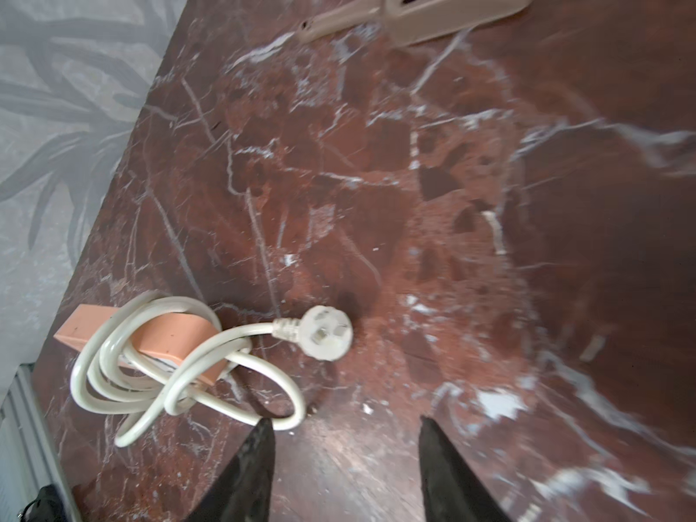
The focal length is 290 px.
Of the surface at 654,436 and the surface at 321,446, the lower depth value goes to the surface at 654,436.
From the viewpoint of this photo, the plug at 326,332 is 19 cm away.
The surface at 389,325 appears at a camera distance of 20 cm.
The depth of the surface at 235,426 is 24 cm.
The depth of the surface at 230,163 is 31 cm.
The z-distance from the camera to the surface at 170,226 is 34 cm.
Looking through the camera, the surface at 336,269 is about 22 cm away.
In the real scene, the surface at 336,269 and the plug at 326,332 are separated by 5 cm, point to point.
